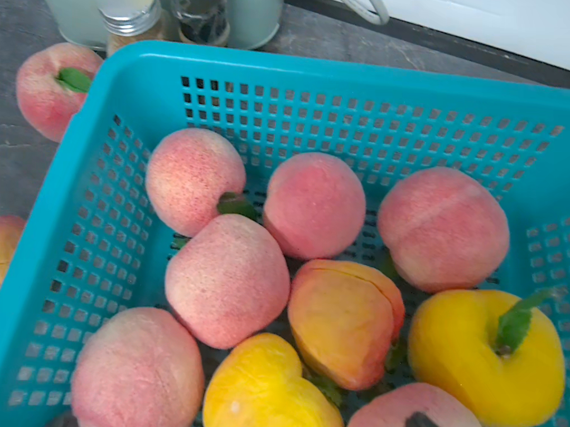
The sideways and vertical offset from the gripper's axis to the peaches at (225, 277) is 1 cm left and 6 cm down.
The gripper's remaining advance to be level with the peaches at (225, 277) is 11 cm.
